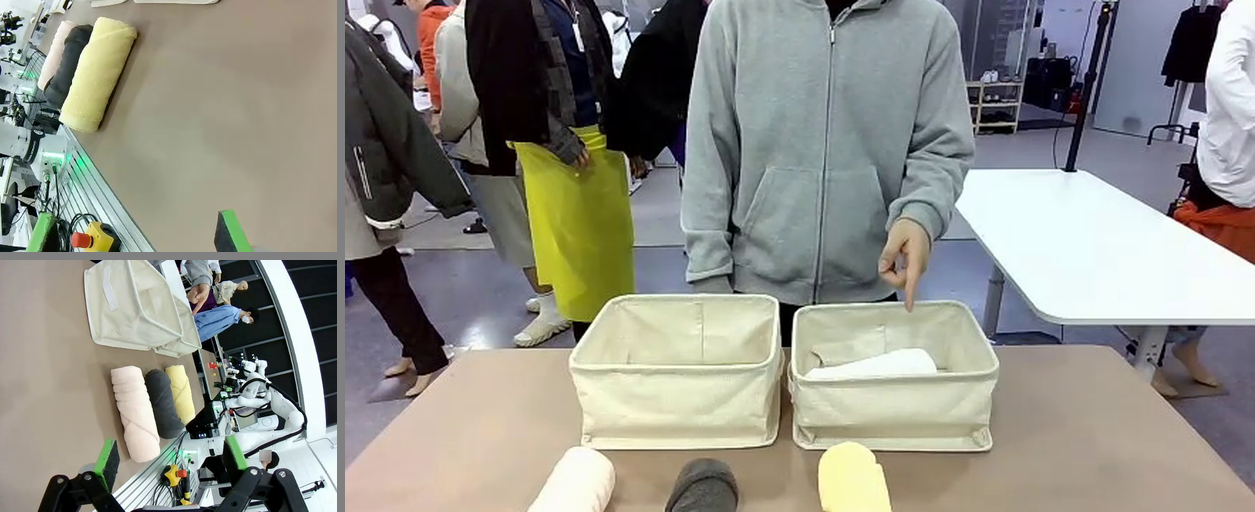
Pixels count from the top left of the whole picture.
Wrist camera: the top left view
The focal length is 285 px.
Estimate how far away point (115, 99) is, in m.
0.507
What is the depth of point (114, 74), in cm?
49.1
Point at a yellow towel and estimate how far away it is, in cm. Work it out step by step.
Location: (96, 73)
Edges: (74, 129), (118, 21)
Size in the image = √((118 − 74)² + (129 − 21)²) = 117 px
Physical size ≈ 20.8 cm
Depth = focal length × physical size ÷ size in the image = 285 × 20.8 ÷ 117 = 50.7 cm
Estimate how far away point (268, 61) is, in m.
0.261
